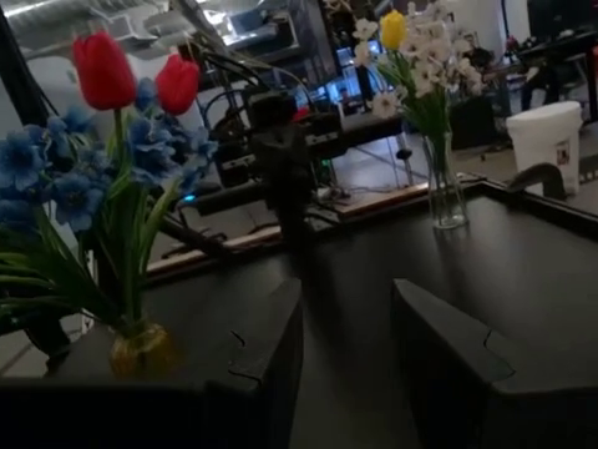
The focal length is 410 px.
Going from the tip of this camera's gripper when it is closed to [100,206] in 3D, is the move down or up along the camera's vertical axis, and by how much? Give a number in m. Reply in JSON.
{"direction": "up", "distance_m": 0.031}

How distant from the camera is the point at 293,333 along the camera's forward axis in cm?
8.9

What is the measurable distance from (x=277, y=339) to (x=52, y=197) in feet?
0.791

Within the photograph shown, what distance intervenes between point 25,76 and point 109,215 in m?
0.547

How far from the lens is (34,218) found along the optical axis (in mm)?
257

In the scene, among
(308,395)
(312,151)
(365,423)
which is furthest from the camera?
(312,151)

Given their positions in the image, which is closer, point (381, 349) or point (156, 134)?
point (156, 134)

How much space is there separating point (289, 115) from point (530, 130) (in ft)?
8.413

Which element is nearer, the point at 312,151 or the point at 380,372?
the point at 380,372

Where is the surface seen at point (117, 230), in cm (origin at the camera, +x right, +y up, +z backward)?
(-12.6, -0.4, -28.5)

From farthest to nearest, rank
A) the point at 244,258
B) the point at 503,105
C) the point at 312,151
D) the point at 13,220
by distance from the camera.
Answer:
1. the point at 503,105
2. the point at 244,258
3. the point at 312,151
4. the point at 13,220

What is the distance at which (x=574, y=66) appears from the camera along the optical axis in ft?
13.797

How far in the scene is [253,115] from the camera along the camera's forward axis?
1.938ft

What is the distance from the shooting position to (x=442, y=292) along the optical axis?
453 mm

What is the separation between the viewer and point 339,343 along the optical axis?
42.2cm

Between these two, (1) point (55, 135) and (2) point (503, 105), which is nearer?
(1) point (55, 135)

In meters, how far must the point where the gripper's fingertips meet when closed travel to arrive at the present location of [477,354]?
0.047

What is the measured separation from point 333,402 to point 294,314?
0.290 m

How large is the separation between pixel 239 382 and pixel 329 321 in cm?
42.6

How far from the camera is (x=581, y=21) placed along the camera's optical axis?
3.900m

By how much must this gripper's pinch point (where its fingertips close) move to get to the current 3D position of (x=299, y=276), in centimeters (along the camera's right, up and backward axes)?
(-1.3, -6.0, -50.9)

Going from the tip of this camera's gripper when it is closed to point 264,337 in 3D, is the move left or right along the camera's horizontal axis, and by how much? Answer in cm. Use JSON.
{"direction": "left", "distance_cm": 2.0}

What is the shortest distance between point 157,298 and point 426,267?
1.520 feet

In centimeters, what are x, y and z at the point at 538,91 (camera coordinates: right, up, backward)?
(276.9, 153.2, -455.3)

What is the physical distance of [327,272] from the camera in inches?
23.61

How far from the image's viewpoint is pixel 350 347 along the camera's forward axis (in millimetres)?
409

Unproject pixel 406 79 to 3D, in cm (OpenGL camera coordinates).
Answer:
(14.5, 19.5, -53.8)
